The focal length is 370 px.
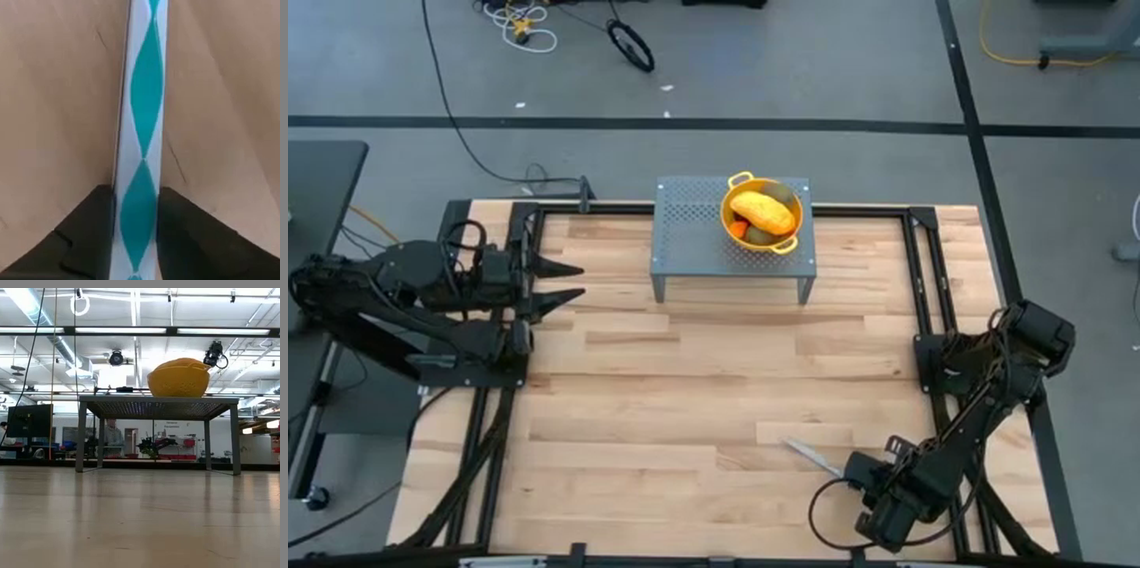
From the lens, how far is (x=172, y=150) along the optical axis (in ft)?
0.34

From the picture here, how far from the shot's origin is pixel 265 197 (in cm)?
10.9

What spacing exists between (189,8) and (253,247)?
0.188 feet

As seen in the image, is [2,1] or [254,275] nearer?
[254,275]

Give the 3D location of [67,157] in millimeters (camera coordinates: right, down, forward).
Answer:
(-21, 5, 104)

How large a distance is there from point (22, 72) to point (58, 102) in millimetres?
12

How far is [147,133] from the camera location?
9.6cm

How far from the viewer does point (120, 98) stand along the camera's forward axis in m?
0.10

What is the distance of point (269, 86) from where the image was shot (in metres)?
0.10

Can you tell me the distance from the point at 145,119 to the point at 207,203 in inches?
1.31

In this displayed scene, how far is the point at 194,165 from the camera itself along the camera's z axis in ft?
0.34

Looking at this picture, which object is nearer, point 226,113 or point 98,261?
point 98,261

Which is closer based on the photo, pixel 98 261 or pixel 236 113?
pixel 98 261

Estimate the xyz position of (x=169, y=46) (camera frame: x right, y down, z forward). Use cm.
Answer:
(0.7, -2.4, 9.4)

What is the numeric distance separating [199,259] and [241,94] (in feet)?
0.15

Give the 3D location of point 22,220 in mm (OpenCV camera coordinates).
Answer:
(-37, 25, 110)

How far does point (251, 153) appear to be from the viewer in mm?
104

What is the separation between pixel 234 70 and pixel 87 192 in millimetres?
53

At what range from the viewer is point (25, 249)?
0.373ft

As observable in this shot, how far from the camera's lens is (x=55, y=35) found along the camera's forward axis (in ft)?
0.30
